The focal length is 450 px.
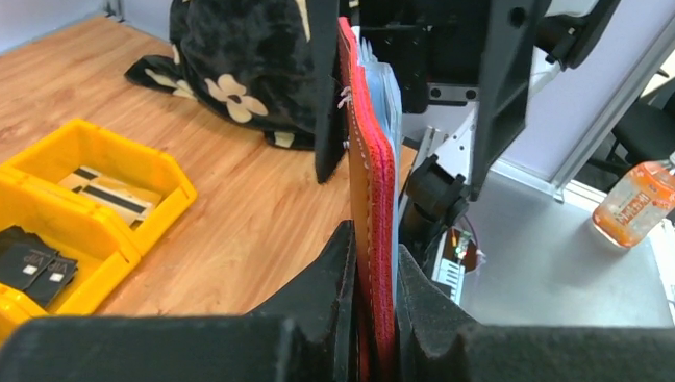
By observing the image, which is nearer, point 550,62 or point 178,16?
point 550,62

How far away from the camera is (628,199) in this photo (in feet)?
2.498

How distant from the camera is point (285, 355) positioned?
0.133 ft

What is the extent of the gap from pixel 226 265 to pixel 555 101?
0.645 m

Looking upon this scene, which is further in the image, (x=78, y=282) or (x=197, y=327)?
(x=78, y=282)

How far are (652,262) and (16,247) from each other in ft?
3.281

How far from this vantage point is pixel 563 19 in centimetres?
50.6

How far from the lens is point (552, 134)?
33.33 inches

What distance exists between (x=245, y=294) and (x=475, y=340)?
0.568 metres

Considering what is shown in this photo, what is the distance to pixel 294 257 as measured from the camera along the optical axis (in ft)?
2.081

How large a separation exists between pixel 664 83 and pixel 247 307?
8.649 ft

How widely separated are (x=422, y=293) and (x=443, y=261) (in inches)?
24.37

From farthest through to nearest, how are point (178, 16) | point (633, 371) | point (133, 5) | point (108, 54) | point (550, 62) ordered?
point (133, 5)
point (108, 54)
point (178, 16)
point (550, 62)
point (633, 371)

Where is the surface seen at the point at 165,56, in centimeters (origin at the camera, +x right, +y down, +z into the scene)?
(-30.8, -24.2, 83.4)

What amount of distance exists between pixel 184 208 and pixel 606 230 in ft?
2.433

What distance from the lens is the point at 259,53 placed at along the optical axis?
2.212 feet

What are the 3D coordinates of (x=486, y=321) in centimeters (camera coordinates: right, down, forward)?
(21.4, 18.7, 62.7)

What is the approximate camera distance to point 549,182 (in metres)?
0.901

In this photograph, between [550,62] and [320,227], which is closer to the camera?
[550,62]

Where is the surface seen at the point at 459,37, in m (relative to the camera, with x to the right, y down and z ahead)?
(0.064, -0.080, 0.229)

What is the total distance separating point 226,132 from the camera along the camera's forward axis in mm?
786

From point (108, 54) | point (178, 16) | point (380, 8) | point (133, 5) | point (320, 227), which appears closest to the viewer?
point (380, 8)

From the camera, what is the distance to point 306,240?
65.9cm
